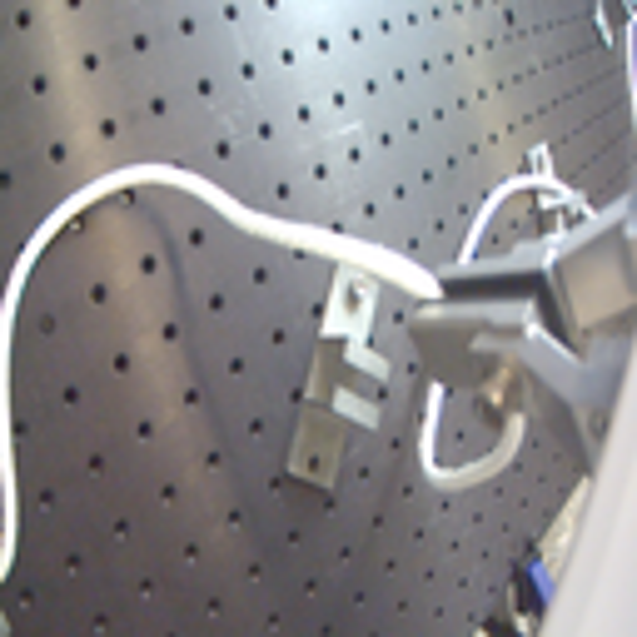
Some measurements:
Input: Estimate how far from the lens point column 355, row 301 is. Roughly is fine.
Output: Around 28 cm
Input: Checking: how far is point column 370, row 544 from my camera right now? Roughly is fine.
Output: Around 29 cm
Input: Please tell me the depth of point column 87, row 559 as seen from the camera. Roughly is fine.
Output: Around 21 cm
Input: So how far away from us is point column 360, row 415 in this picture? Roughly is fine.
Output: Around 25 cm
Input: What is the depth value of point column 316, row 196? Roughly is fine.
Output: Around 27 cm
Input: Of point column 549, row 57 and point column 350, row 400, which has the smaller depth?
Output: Point column 350, row 400
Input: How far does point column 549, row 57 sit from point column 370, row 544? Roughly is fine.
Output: Around 33 cm
